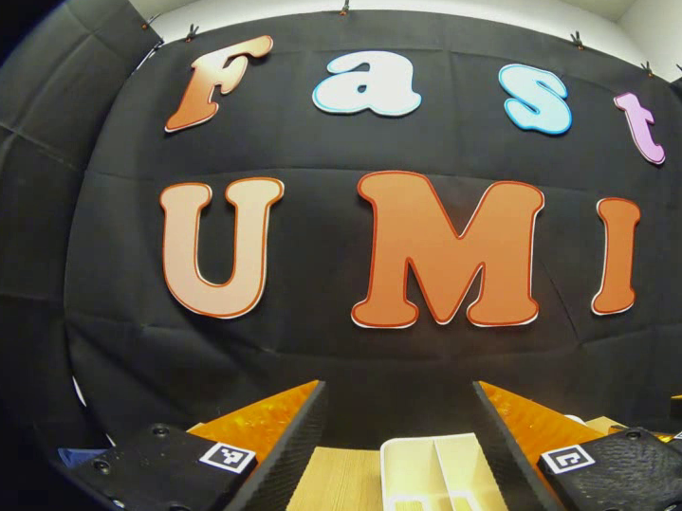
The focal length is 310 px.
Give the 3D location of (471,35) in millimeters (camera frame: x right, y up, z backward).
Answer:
(313, 679, -551)

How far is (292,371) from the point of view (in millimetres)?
596

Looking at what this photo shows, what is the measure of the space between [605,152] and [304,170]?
0.75 m

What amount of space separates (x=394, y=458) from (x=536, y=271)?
1.638 ft

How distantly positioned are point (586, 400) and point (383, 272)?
0.66 metres

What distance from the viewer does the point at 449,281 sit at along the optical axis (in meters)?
0.55

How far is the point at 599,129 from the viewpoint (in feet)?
1.68

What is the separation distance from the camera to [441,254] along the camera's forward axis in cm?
54.8

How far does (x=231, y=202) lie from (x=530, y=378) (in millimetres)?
787

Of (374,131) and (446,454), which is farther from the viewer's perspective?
(374,131)

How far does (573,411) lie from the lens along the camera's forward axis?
0.50 m

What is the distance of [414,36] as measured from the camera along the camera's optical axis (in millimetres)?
566

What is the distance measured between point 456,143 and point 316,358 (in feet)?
1.90

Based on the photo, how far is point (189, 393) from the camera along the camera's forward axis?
644 millimetres

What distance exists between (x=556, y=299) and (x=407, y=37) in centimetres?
80.9

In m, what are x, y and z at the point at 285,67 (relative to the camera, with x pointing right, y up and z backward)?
(-0.161, 0.507, -0.595)

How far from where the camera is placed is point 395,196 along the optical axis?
55.8 centimetres

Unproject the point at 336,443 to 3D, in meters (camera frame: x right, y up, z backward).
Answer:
(-0.037, -0.519, -0.610)

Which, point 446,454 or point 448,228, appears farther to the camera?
point 448,228

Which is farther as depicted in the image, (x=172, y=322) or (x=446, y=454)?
(x=172, y=322)

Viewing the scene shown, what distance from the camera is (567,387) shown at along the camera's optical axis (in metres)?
0.51
